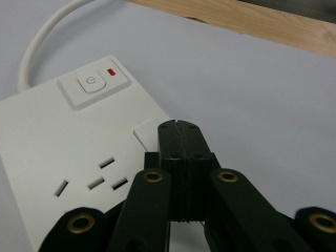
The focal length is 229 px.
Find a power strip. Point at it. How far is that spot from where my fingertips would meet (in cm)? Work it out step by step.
Where the fingertips would meet: pixel (174, 143), depth: about 11.2 cm
Power strip: pixel (65, 152), depth: about 11.3 cm
Ahead = object depth - fingertip depth = 11.3 - 11.2 = 0.1 cm
Right of the fingertips: about -5.4 cm
Down from the fingertips: about 0.5 cm
Total distance = sqrt(ahead^2 + right^2 + down^2) = sqrt(0.1^2 + (-5.4)^2 + 0.5^2) = 5.4 cm
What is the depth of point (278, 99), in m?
0.17
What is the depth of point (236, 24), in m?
0.25
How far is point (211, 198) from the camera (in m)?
0.07
